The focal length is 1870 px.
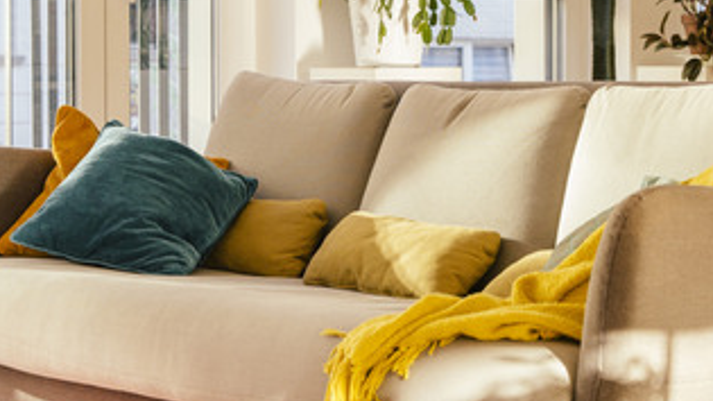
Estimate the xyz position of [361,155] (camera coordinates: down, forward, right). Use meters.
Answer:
(-0.10, 4.12, 0.01)

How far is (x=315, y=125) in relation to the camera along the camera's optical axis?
426 cm

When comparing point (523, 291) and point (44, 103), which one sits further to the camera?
point (44, 103)

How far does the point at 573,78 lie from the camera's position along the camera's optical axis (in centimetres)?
664

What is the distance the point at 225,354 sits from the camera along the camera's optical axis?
10.5ft

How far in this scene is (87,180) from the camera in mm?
4177

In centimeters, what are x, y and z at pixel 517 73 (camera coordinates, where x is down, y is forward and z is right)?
(-45, 667, 57)

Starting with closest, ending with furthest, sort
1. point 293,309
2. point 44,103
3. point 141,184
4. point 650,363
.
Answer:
point 650,363, point 293,309, point 141,184, point 44,103

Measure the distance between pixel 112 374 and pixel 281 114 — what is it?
107 cm

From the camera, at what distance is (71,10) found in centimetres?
585

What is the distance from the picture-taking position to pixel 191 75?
613cm

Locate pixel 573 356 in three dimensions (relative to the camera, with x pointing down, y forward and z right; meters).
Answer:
(0.23, 2.70, 0.31)

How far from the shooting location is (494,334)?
2764mm

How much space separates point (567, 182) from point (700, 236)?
0.85 meters

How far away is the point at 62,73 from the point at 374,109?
1925mm

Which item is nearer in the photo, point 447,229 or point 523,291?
point 523,291

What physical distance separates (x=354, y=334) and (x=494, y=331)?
245 mm

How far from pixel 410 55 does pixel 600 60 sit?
36.6 inches

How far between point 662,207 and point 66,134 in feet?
6.76

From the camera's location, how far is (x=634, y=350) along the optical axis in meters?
2.64

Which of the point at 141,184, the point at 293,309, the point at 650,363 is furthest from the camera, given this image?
the point at 141,184

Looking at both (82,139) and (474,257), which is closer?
(474,257)

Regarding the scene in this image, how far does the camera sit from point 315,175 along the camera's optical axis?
13.7ft
